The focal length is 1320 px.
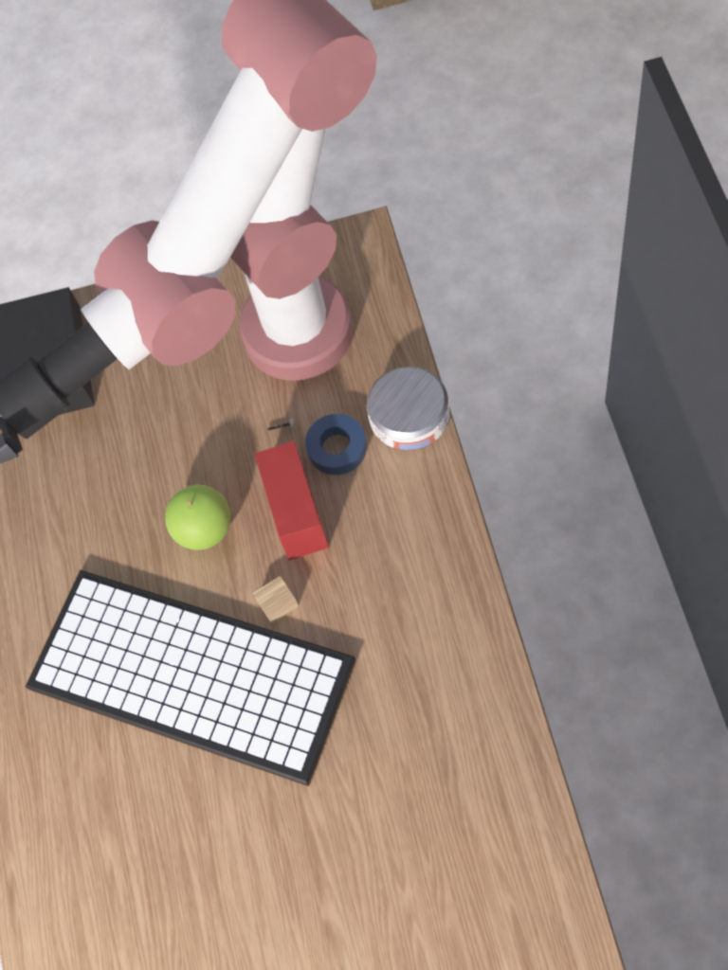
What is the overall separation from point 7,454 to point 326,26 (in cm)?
46.0

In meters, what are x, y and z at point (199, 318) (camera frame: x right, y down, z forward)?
(-0.150, -0.152, 1.204)

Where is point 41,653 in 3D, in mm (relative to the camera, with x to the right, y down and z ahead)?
(-321, 167, 1313)

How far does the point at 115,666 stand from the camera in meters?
1.297

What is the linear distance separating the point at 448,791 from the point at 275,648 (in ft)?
0.707

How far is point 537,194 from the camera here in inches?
90.28

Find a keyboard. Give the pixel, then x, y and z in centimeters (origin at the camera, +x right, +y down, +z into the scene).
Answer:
[193,675], at (-16.5, 18.5, 128.2)

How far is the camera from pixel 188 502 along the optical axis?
4.305 feet

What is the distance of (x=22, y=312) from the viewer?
1.457 metres

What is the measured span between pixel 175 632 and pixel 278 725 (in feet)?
0.464

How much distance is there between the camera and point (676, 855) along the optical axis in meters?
1.802

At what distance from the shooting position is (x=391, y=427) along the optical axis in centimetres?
135.2

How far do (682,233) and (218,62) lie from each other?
4.387ft

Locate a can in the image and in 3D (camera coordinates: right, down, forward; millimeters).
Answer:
[408,407], at (45, -80, 1360)

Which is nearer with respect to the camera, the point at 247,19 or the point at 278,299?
the point at 247,19

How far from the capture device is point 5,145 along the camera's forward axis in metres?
2.474

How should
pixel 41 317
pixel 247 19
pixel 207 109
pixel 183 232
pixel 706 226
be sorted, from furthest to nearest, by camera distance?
1. pixel 207 109
2. pixel 41 317
3. pixel 706 226
4. pixel 183 232
5. pixel 247 19

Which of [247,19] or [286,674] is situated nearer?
[247,19]

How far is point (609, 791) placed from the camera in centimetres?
184.8
